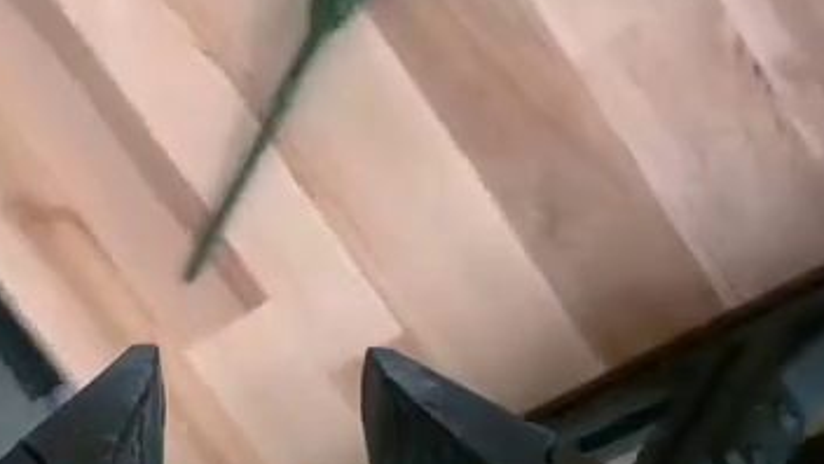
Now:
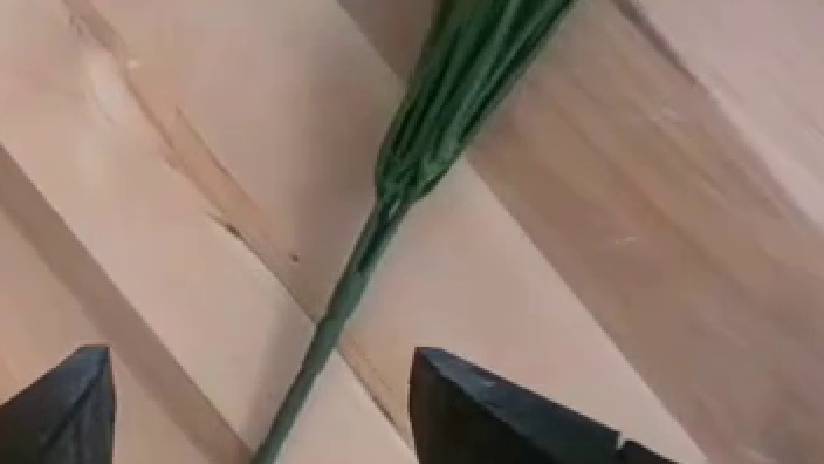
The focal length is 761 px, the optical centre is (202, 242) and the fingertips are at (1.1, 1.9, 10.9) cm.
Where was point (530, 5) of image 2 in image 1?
out of view
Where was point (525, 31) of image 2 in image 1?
out of view
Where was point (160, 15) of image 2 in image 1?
out of view
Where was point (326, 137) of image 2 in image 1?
out of view
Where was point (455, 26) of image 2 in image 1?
out of view
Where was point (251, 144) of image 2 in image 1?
out of view
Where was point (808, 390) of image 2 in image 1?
[563, 169]
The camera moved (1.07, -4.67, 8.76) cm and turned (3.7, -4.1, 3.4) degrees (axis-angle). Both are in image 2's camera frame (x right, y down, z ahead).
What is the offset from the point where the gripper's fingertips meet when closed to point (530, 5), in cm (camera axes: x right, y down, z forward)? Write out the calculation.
In image 1: out of view, so can't triangulate
Depth ≈ 14.0 cm
Right of the camera = (x − centre x) × depth / focal length = (530 − 202) × 14.0 / 761 = 6.0 cm
Down from the camera = (y − centre y) × depth / focal length = (5 − 242) × 14.0 / 761 = -4.4 cm
Offset = (right, down, depth) − fingertips = (6.0, -4.4, 14.0) − (1.1, 1.9, 10.9) = (4.9, -6.3, 3.1) cm
Between the fingers? no
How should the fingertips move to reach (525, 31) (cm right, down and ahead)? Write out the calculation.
In image 1: out of view, so can't triangulate
Depth ≈ 14.0 cm
Right of the camera = (x − centre x) × depth / focal length = (525 − 202) × 14.0 / 761 = 5.9 cm
Down from the camera = (y − centre y) × depth / focal length = (31 − 242) × 14.0 / 761 = -3.9 cm
Offset = (right, down, depth) − fingertips = (5.9, -3.9, 14.0) − (1.1, 1.9, 10.9) = (4.8, -5.8, 3.1) cm
Between the fingers? no
